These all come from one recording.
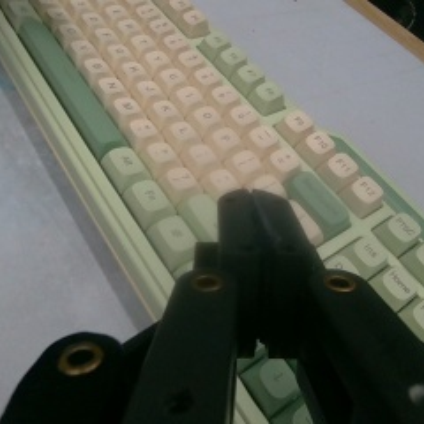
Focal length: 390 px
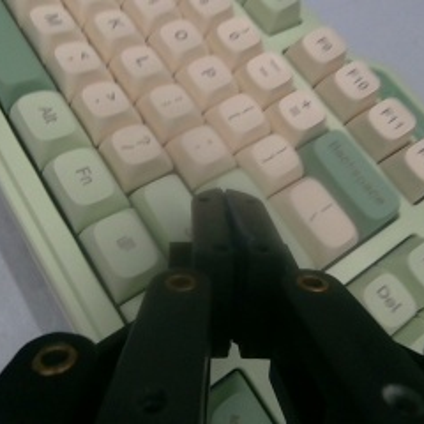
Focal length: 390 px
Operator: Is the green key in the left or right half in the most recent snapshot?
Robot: right
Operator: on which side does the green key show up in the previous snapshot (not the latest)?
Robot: right
